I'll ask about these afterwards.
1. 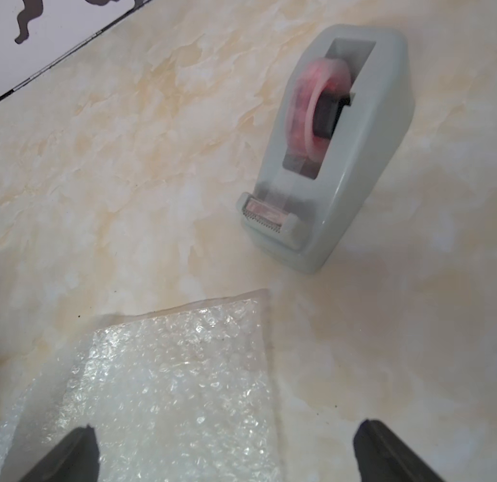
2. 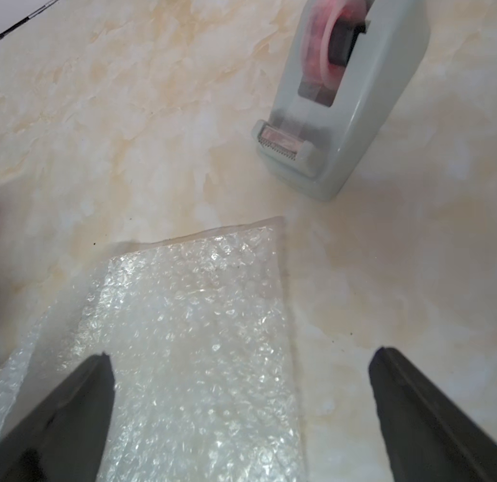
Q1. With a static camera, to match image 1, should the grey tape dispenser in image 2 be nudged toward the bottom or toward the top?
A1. Toward the bottom

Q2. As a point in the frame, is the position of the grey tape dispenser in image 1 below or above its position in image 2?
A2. Below

